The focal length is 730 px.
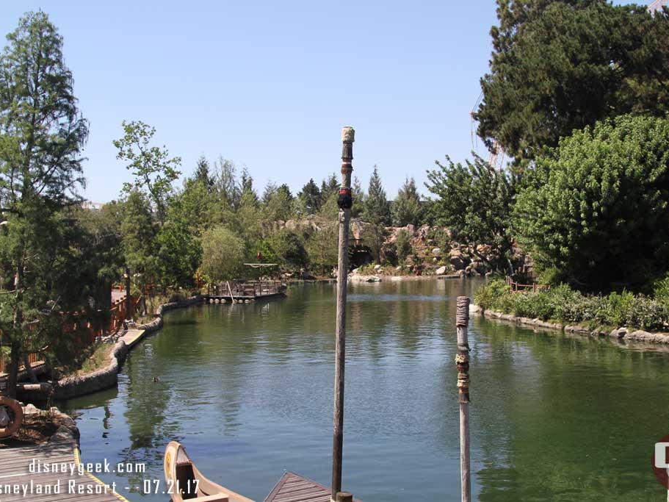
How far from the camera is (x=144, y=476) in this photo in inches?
562

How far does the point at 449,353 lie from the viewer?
29.5 m

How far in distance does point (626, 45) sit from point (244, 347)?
26170 millimetres

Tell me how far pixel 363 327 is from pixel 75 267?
23674mm

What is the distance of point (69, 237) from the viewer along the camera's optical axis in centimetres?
1666

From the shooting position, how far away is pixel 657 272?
3518cm

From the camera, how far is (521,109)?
43.6 m

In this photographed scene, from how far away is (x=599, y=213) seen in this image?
3459 cm

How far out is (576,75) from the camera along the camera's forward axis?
3949cm

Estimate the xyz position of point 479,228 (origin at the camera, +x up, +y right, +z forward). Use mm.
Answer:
(1466, 9374, 46548)

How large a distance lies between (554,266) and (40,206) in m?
29.7

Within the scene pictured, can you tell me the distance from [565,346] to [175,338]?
17963 mm

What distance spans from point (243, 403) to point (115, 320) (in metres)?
14.7

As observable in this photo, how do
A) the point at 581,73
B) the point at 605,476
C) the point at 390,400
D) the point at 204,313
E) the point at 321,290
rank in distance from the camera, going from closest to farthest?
the point at 605,476 < the point at 390,400 < the point at 581,73 < the point at 204,313 < the point at 321,290

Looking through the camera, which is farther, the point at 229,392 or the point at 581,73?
the point at 581,73

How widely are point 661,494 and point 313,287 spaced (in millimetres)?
63139

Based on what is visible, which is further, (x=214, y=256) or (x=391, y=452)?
(x=214, y=256)

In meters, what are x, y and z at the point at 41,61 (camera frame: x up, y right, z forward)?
(4.27, -6.59, 16.48)

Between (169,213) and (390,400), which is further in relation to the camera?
(169,213)

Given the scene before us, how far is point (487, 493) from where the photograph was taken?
1323cm

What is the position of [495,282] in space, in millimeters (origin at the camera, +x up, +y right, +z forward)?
(-2043, 10395, 46650)

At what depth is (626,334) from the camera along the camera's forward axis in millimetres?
32086

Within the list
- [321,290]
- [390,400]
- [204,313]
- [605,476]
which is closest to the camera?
[605,476]
